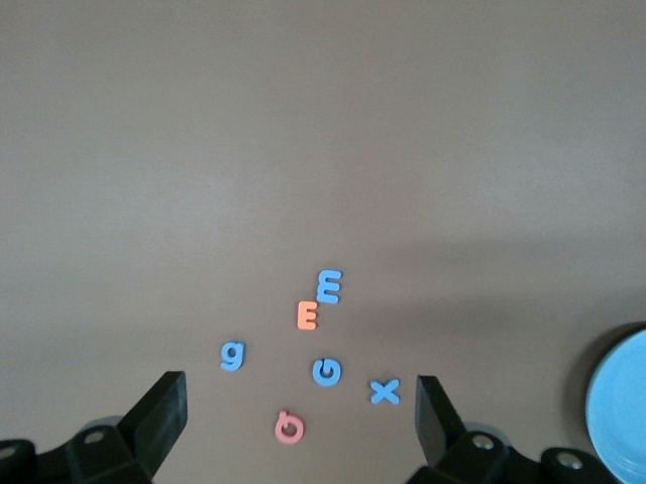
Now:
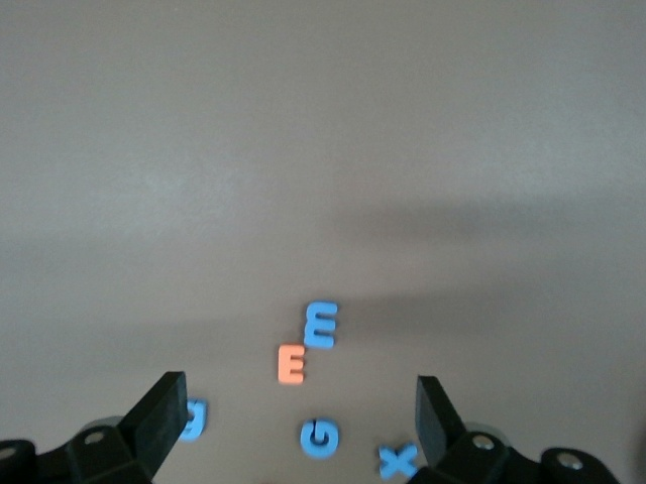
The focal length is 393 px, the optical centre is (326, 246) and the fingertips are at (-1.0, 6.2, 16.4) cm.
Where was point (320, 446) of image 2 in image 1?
[327, 377]
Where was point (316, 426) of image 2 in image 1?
[324, 362]
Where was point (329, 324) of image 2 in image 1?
[335, 286]
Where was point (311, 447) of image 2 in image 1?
[320, 378]
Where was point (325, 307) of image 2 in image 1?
[332, 273]
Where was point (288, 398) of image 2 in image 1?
[304, 341]
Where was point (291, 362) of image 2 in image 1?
[307, 314]
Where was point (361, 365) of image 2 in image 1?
[358, 317]
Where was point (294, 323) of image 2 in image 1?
[309, 285]
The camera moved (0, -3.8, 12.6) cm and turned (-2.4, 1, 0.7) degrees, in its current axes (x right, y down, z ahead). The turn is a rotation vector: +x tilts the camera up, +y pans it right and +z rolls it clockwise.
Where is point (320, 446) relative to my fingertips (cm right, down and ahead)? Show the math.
Same point in image 1: (327, 377)
Lens distortion: small
With the camera's turn undone = (327, 377) rotated by (2.4, -1, -0.7) degrees = (322, 359)
Shift in y = 359 - 446 = -87 px
Pixels from centre = 359 - 246 = 113 px
Depth = (focal length * move down - pixels from centre * move ahead) / shift = (393 * (-3.8) - 113 * 12.6) / (-87) = (-1493.4 - 1423.8) / (-87) = -2917.2 / (-87) = 33.5 cm
Right of the camera ~ -0.5 cm
Down from the camera ~ 17.3 cm
Offset = (right, down, depth) - fingertips = (-0.5, 17.3, 33.5) - (-1.0, 6.2, 16.4) = (0.5, 11.1, 17.1) cm
If I closed now, would that point be between the fingertips? no
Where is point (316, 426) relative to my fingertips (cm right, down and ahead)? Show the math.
Same point in image 1: (324, 362)
Lens distortion: small
With the camera's turn undone = (324, 362) rotated by (2.4, -1, -0.7) degrees = (319, 344)
Shift in y = 344 - 426 = -82 px
Pixels from centre = 344 - 246 = 98 px
Depth = (focal length * move down - pixels from centre * move ahead) / shift = (393 * (-3.8) - 98 * 12.6) / (-82) = (-1493.4 - 1234.8) / (-82) = -2728.2 / (-82) = 33.3 cm
Right of the camera = (x - centre x) * depth / focal length = (316 - 326) * 33.3 / 393 = -0.8 cm
Down from the camera = (y - centre y) * depth / focal length = (426 - 246) * 33.3 / 393 = 15.3 cm
Offset = (right, down, depth) - fingertips = (-0.8, 15.3, 33.3) - (-1.0, 6.2, 16.4) = (0.2, 9.1, 16.9) cm
If I closed now, would that point be between the fingertips? no
